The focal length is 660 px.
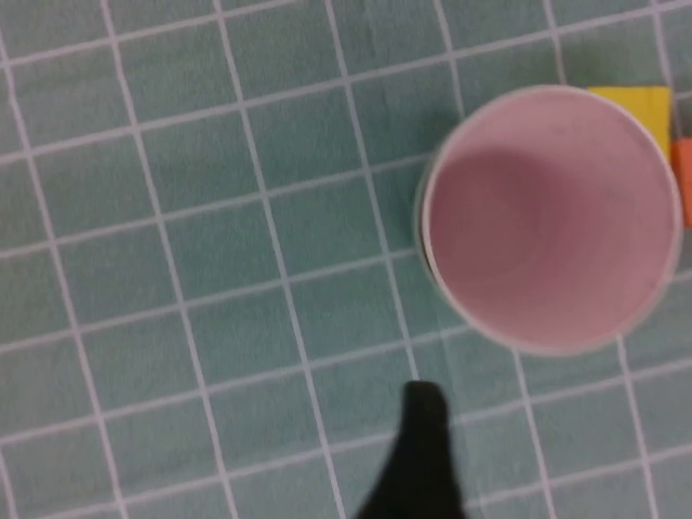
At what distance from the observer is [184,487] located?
31.1 cm

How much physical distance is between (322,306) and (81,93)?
15.0 centimetres

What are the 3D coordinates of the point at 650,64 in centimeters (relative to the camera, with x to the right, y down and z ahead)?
(14.5, -9.7, 31.8)

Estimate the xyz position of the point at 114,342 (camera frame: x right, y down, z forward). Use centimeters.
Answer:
(-10.9, 3.5, 30.8)

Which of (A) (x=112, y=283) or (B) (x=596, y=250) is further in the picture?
(A) (x=112, y=283)

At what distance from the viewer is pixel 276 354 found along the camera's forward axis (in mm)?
311

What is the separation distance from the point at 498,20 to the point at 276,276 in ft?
0.53

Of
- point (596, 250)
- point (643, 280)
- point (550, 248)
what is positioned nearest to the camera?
point (643, 280)

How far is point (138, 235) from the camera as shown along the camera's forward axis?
30.9cm

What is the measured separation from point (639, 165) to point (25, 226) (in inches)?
10.43

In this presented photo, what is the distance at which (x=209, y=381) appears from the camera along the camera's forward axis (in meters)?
0.31

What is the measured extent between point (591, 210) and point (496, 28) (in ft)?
0.34

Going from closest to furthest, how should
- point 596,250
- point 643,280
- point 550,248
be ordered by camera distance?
point 643,280, point 596,250, point 550,248

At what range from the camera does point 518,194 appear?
31.1 cm

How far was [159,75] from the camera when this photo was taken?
0.31 m

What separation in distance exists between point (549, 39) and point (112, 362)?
0.844 feet

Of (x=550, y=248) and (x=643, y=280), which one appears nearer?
(x=643, y=280)

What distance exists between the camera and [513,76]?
0.32m

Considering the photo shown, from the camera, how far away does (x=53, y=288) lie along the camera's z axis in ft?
1.01

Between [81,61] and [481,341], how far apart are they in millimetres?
230

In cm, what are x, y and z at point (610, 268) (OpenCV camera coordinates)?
(10.4, 0.1, 26.2)

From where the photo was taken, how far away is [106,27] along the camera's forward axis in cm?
31.0
